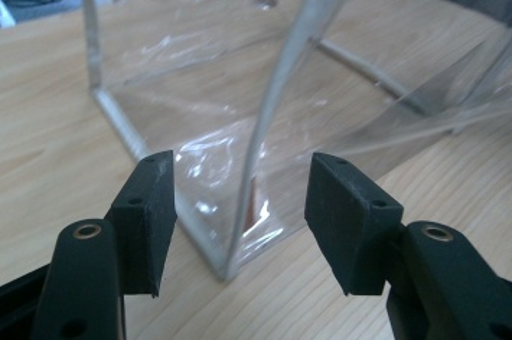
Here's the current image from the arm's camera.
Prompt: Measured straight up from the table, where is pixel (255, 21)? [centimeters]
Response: Its height is 0.0 centimeters.

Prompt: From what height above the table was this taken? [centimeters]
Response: The camera is at 18.3 centimeters.

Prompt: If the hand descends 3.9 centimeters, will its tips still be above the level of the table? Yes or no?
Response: yes

